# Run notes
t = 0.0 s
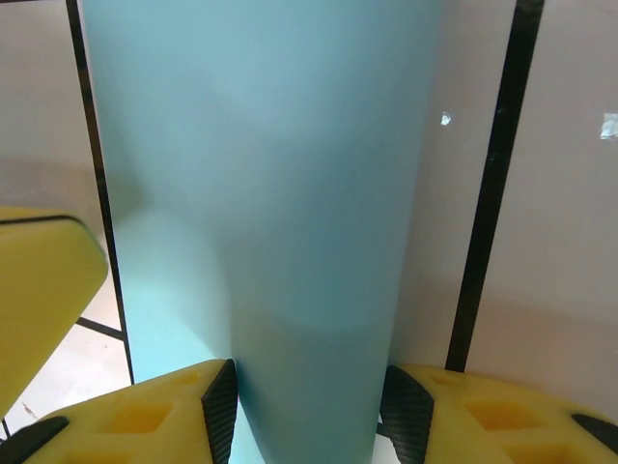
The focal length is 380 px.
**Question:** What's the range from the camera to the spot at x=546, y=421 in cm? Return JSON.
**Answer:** {"value_cm": 6.1}

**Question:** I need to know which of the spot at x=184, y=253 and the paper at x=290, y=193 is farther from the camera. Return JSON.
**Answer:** {"value": "spot at x=184, y=253"}

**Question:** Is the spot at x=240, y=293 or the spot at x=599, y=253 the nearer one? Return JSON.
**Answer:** {"value": "spot at x=599, y=253"}

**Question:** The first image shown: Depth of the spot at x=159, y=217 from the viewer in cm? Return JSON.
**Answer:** {"value_cm": 9.9}

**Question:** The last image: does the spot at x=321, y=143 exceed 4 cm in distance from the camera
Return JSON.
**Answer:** {"value": true}

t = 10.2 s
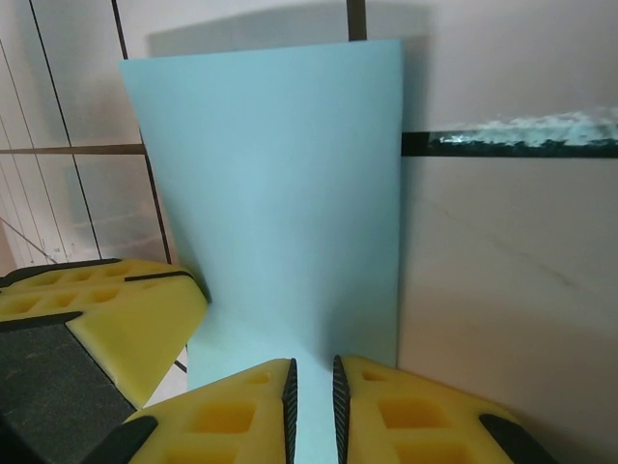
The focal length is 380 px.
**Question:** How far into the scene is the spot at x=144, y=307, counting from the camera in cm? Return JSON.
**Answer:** {"value_cm": 11.8}

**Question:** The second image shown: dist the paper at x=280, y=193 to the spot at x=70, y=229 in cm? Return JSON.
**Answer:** {"value_cm": 23.7}

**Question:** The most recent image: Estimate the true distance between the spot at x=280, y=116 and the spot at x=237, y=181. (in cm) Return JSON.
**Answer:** {"value_cm": 2.5}

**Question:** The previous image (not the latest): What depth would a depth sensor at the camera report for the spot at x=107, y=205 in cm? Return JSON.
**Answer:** {"value_cm": 10.9}

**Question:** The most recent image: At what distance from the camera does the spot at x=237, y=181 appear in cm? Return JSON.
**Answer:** {"value_cm": 10.2}

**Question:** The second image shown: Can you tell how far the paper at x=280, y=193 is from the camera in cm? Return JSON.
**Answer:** {"value_cm": 9.2}

